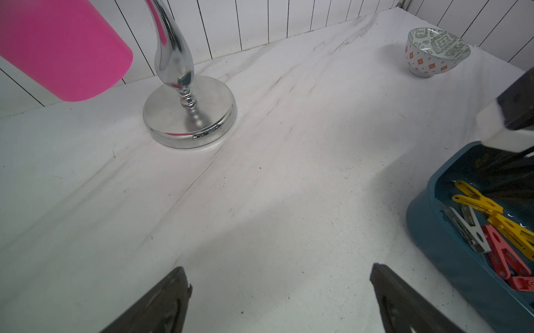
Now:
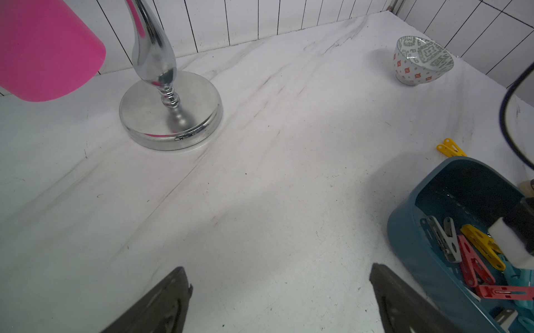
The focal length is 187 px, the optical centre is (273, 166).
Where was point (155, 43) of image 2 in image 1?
[176, 48]
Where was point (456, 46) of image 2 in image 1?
[472, 37]
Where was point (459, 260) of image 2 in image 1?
[488, 250]
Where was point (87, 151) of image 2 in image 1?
[115, 152]
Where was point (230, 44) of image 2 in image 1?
[242, 49]
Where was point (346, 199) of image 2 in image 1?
[361, 191]
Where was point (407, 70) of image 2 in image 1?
[420, 61]
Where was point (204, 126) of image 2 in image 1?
[220, 124]
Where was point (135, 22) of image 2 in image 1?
[157, 29]
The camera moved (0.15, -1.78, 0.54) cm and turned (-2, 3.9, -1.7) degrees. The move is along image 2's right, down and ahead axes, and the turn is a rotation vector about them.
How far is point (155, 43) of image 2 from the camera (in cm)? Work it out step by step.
Match in image 1: (176, 48)
Lens distortion: small, but non-square pixels can throw off triangulation
Estimated depth ~ 20.6 cm
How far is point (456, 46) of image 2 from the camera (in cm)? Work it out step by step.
Match in image 1: (472, 37)
Lens distortion: small, but non-square pixels can throw off triangulation
Estimated depth ~ 55.5 cm
